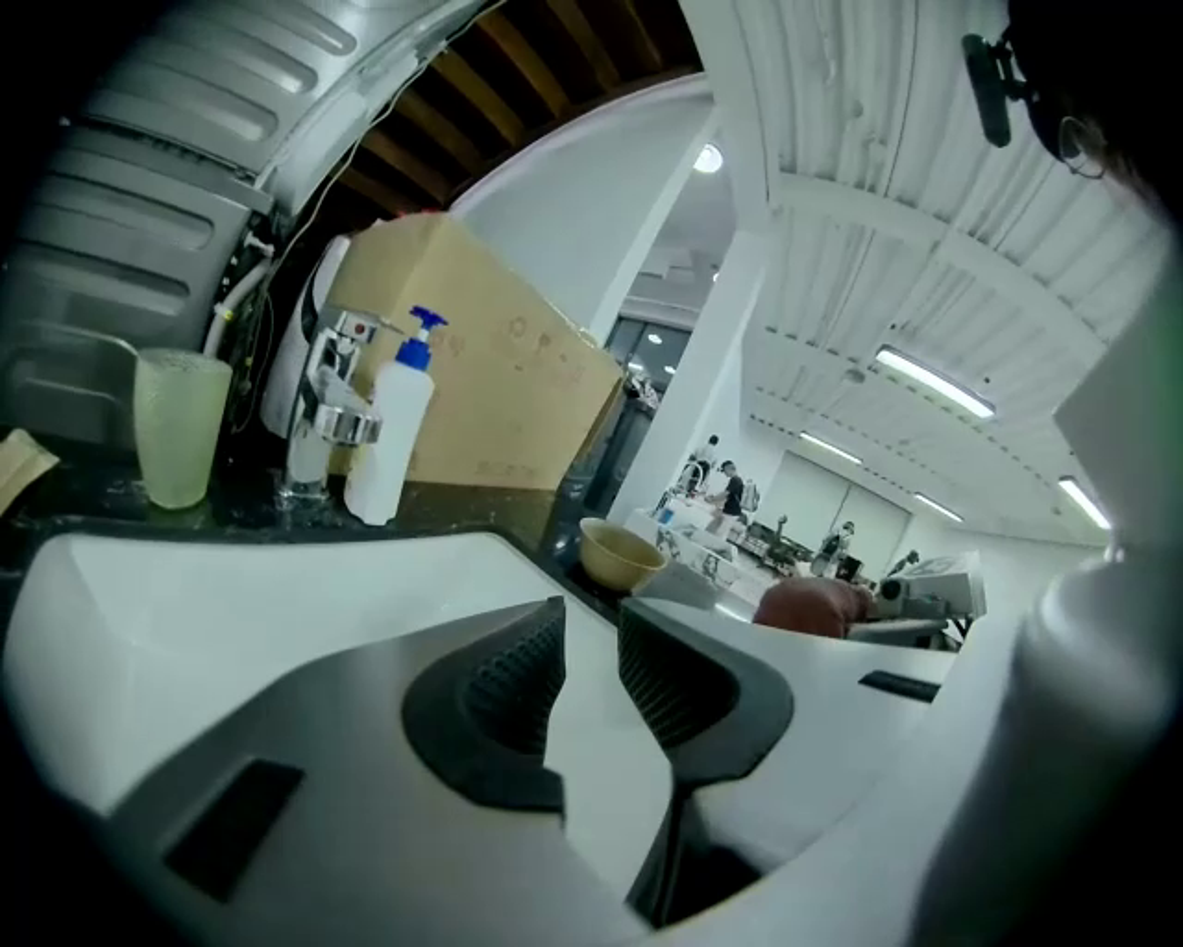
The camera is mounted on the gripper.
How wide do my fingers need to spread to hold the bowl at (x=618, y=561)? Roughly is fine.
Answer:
approximately 93mm
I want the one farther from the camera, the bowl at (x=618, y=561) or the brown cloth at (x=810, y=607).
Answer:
the bowl
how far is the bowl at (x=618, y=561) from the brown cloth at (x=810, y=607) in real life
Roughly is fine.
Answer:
approximately 199mm
